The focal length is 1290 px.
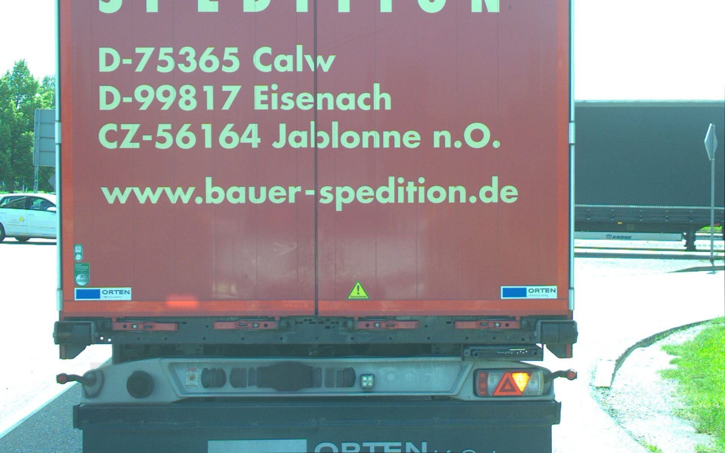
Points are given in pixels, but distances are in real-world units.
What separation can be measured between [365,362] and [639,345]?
5.24m

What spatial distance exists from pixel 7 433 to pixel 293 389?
105 inches

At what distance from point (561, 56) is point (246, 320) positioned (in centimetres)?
197

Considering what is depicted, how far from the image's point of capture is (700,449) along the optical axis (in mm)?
8471

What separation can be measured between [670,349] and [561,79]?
8.18m

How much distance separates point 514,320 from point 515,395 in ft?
1.36

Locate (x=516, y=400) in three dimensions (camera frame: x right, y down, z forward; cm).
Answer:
(79, 89, 651)

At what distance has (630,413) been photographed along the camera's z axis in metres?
9.68

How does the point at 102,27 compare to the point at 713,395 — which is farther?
the point at 713,395

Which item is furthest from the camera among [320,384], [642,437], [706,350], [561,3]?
[706,350]

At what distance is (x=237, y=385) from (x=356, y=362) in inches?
82.2

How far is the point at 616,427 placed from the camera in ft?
29.0

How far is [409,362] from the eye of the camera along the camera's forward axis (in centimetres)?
854

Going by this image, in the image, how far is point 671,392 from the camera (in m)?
10.8

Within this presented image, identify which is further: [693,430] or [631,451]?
[693,430]

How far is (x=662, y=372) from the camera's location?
11.9m

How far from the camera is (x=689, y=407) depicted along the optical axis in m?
10.0

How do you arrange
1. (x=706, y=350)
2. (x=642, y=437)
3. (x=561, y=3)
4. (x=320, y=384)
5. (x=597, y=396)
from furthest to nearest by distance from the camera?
1. (x=706, y=350)
2. (x=597, y=396)
3. (x=642, y=437)
4. (x=320, y=384)
5. (x=561, y=3)

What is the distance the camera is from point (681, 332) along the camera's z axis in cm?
1497

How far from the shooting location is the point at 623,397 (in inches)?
409

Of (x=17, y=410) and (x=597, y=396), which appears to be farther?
(x=597, y=396)

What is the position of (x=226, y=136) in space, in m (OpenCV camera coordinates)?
(-0.66, -0.42, 6.35)

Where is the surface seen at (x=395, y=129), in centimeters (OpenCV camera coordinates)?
(17, -45, 633)
